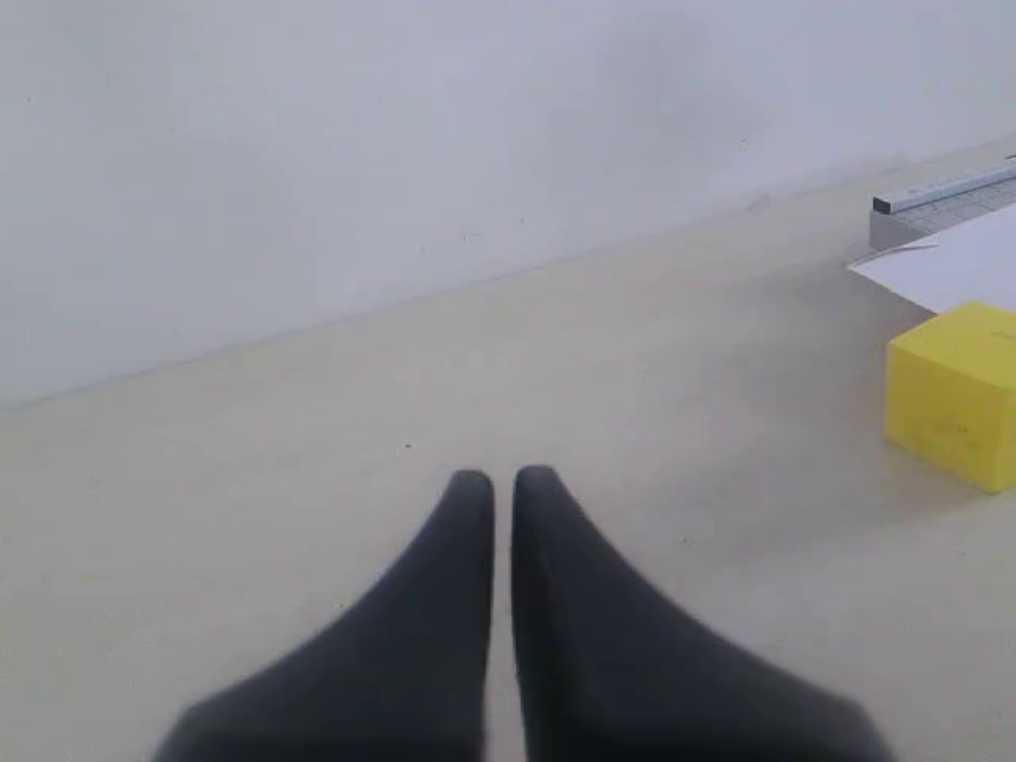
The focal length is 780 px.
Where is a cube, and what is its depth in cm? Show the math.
Position in the image: (956, 396)
Edges: (949, 310), (949, 472)
Size in pixels = 472 - 310 = 162 px
Real size ≈ 8.1 cm
Distance = focal length · real size / size in pixels = 780 · 8.1 / 162 = 39.0 cm
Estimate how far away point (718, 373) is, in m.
0.496
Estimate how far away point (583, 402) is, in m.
0.494
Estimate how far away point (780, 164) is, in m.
0.719
